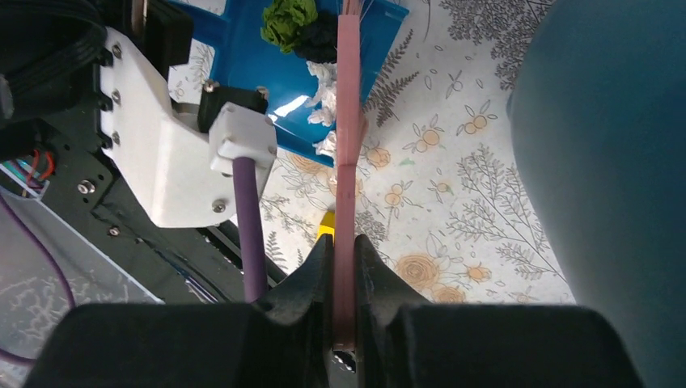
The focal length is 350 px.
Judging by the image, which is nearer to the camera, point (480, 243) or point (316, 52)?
point (316, 52)

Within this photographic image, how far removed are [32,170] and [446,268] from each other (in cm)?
43.1

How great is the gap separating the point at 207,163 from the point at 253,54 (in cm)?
15.7

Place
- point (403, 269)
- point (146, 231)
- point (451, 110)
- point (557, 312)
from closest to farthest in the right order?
point (557, 312) < point (451, 110) < point (403, 269) < point (146, 231)

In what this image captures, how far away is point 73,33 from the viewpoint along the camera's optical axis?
13.1 cm

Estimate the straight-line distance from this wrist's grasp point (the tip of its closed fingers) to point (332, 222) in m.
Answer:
0.15

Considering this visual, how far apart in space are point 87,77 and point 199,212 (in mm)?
71

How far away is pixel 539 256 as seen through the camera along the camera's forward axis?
0.967ft

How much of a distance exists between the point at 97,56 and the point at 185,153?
5.6 cm

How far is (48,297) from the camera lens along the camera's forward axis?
452mm

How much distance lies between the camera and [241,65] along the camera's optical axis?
259 millimetres

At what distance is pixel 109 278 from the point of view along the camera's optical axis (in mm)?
412

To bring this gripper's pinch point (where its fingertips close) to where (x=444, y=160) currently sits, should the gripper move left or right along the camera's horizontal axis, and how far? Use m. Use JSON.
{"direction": "right", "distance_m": 0.078}

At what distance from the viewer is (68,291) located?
427 millimetres

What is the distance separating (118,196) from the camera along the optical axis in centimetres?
35.5

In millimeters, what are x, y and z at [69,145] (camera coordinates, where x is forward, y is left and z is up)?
(334, 267, 50)

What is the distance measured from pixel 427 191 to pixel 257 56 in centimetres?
16.9

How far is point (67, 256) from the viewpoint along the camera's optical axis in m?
0.41

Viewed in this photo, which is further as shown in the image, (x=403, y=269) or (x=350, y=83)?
(x=403, y=269)

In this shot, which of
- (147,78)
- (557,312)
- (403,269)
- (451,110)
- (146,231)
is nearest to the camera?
(557,312)

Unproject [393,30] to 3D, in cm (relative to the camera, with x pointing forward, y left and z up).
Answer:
(23.1, -3.1, 11.1)

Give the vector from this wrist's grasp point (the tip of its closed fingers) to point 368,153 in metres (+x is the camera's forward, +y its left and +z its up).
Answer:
(0.136, -0.019, 0.054)

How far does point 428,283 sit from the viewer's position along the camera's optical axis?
32.8cm

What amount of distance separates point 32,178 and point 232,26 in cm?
30.2

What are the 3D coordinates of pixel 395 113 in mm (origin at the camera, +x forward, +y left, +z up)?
(267, -38, 65)

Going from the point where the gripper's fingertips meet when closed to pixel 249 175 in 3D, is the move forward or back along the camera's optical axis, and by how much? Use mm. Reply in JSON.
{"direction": "back", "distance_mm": 38}

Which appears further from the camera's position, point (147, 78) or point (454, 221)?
point (454, 221)
